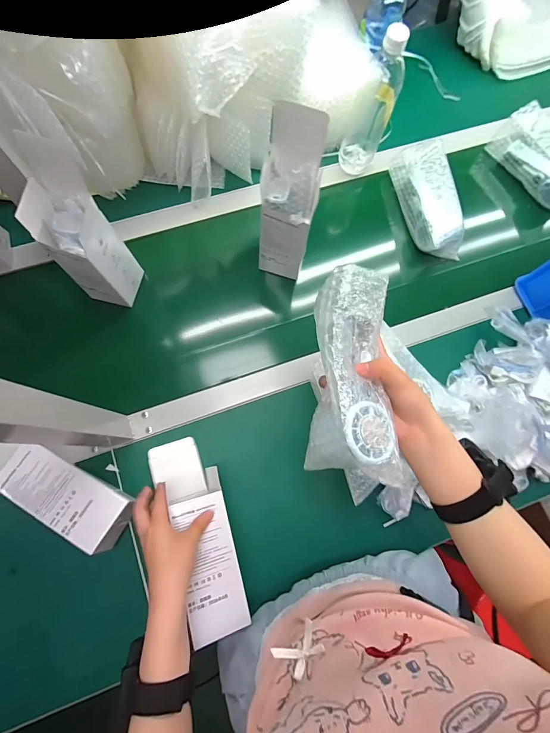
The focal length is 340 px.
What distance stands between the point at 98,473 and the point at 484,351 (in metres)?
0.642

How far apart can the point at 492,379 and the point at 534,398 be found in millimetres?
62

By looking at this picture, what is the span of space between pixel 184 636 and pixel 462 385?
51.7 centimetres

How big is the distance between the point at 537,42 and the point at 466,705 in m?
1.084

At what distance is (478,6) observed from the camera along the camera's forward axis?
0.671m

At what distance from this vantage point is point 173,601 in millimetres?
353

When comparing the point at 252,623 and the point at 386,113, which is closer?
the point at 252,623

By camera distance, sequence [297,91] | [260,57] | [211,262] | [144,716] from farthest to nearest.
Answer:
1. [211,262]
2. [297,91]
3. [260,57]
4. [144,716]

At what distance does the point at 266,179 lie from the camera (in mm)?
445

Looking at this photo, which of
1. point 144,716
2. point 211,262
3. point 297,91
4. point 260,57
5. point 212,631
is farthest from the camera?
point 211,262

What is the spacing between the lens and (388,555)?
45.6cm

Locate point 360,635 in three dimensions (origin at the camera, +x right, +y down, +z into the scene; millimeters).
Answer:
(75, 235, 300)

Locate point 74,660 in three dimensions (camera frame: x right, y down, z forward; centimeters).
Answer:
(-27.7, 40.7, 47.4)

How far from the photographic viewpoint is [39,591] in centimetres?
47.8

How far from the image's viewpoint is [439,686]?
0.661ft

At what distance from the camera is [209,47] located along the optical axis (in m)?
0.427

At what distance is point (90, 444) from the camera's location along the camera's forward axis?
0.500 meters

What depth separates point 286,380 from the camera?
0.573 meters

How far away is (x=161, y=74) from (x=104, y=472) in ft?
1.905

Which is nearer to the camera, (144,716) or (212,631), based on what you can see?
(144,716)

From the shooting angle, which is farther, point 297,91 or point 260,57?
point 297,91

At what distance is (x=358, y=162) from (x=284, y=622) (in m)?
0.744

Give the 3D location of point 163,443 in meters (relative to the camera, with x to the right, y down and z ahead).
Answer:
(-0.170, 0.117, 0.521)
